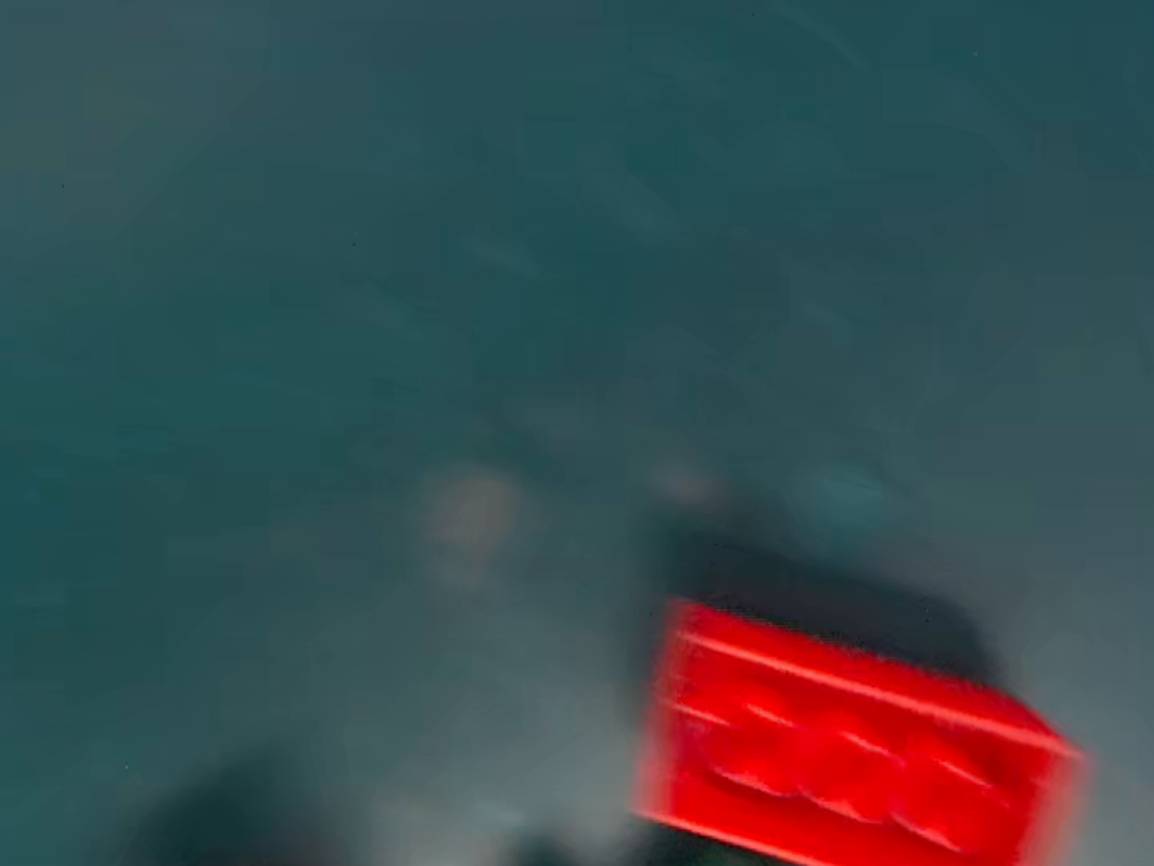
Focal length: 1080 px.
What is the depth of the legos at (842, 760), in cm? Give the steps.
Actual span ≈ 7.1 cm
Edges: (652, 703), (1067, 829)
Span in pixels = √((1067 − 652)² + (829 − 703)²) = 434 px
Depth = focal length × actual span ÷ span in pixels = 1080 × 7.1 ÷ 434 = 17.7 cm
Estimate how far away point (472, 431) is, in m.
0.21
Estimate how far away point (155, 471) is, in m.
0.21
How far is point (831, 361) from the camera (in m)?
0.20
